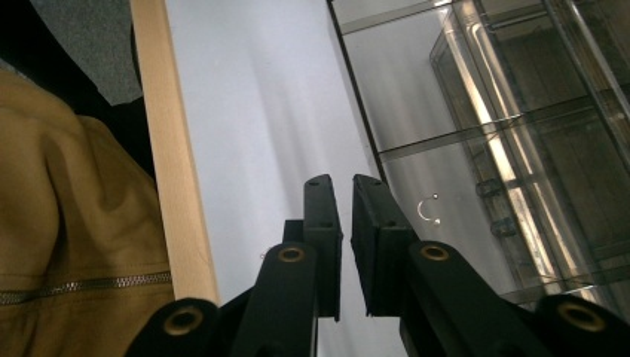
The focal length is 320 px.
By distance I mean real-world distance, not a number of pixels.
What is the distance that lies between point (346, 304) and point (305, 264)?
0.517ft

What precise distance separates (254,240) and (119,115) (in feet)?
0.78

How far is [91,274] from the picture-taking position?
227 millimetres

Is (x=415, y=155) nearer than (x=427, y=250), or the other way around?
(x=427, y=250)

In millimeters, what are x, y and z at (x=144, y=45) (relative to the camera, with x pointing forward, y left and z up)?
(270, 142, 112)

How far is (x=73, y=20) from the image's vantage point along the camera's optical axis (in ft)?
3.48

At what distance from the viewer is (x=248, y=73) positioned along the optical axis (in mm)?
243

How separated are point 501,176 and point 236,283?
0.18 metres

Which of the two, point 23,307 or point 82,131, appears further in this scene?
point 82,131

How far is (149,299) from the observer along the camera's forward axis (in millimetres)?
234

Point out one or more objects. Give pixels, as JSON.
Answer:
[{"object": "small silvery open ring", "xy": [427, 210]}]

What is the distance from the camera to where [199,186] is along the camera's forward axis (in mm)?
227

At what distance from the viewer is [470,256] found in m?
0.21

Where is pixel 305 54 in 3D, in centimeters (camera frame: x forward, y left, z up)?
(24.4, 0.7, 9.4)

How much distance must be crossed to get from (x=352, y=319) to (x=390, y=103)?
0.491 feet

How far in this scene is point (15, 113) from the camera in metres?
0.23

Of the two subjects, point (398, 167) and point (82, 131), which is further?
point (82, 131)

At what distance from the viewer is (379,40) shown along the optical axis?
244 mm
